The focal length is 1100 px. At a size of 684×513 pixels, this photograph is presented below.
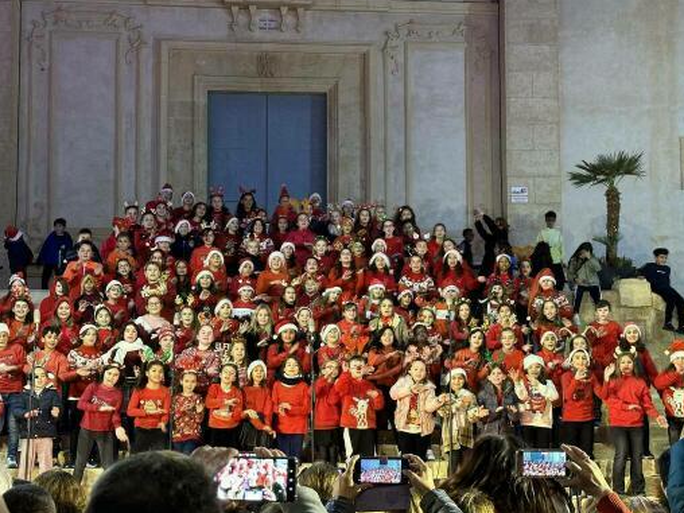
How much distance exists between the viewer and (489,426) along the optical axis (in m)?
12.3

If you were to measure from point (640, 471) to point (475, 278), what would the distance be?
5501 millimetres

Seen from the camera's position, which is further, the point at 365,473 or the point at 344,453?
the point at 344,453

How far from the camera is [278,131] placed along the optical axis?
22155 mm

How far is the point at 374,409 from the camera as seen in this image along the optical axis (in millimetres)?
12658

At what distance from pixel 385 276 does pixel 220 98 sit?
7.60m

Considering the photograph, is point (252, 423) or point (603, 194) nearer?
point (252, 423)

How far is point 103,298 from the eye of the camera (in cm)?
1494

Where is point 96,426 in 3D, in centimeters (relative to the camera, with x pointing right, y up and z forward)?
(-262, -181, 1177)

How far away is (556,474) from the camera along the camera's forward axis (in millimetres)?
4632

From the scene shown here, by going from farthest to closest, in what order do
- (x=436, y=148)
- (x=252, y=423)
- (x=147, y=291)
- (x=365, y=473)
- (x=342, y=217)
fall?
(x=436, y=148), (x=342, y=217), (x=147, y=291), (x=252, y=423), (x=365, y=473)

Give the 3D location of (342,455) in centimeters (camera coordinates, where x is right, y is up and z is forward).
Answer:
(1, -234, 1296)

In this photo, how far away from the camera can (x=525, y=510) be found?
14.7 feet

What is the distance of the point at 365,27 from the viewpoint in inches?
861

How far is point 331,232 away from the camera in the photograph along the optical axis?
59.1ft

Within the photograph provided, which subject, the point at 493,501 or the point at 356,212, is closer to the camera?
the point at 493,501

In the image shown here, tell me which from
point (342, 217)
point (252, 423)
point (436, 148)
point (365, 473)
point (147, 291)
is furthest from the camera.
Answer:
point (436, 148)

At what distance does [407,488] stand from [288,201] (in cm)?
1486

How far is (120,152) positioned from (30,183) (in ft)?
5.77

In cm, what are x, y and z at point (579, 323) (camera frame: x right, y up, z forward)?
(357, -101, 1653)

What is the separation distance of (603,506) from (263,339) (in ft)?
34.1

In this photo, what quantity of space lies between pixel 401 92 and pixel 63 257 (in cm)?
742

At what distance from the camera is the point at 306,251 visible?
17.1 metres
